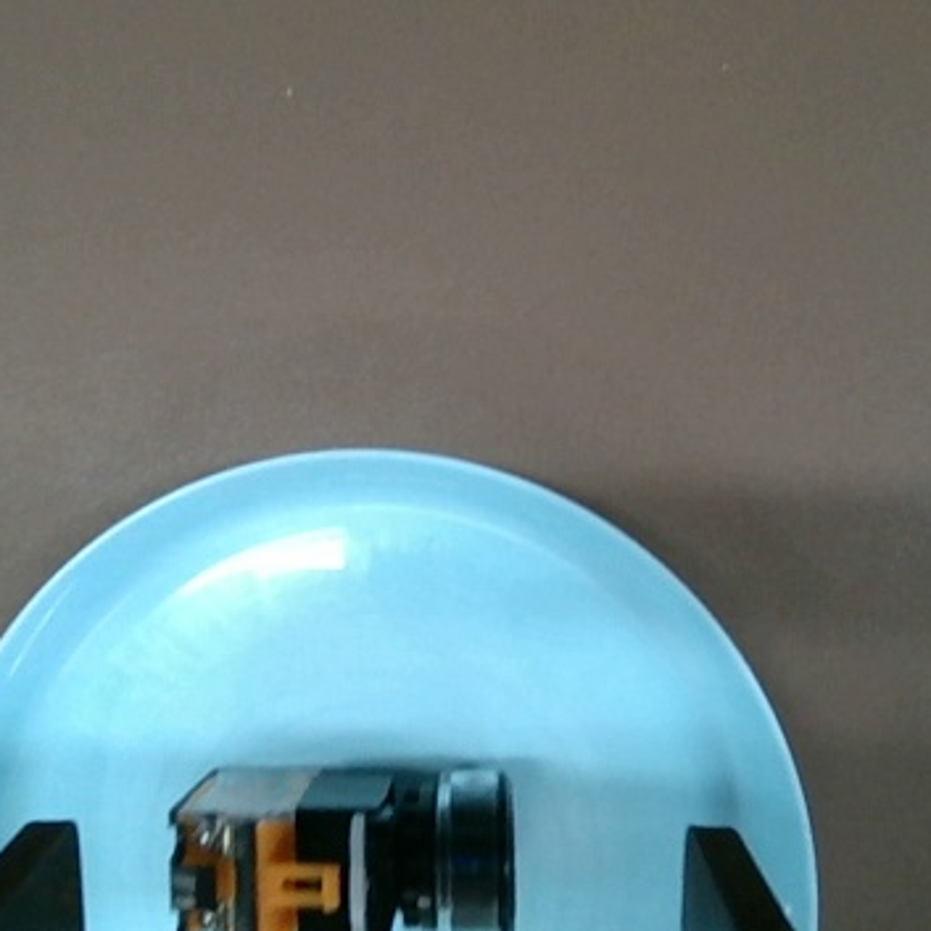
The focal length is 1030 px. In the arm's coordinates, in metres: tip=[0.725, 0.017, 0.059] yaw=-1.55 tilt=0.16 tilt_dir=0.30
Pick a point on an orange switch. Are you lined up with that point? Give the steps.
Orange switch: pixel (344, 863)
Going straight down, the gripper lands at: (400, 832)
Offset right in the picture ≈ -0.011 m
Offset up in the picture ≈ -0.005 m
Picture right, in the arm's axes = (cos(yaw), sin(yaw)) = (cos(-1.55), sin(-1.55)) = (0.021, -1.000)
Picture up, in the arm's axes = (-sin(yaw), cos(yaw)) = (1.000, 0.021)
Move = offset right × picture right + offset up × picture up = -0.011 × (0.021, -1.000) + (-0.005) × (1.000, 0.021) = (-0.005, 0.011) m
Goal = tip + move = (0.725, 0.017) + (-0.005, 0.011) = (0.720, 0.028) m
Length of the move = √((-0.005)² + 0.011²) = 0.012 m
Lined up (within 0.02 m)? 0.012 < 0.02, so yes
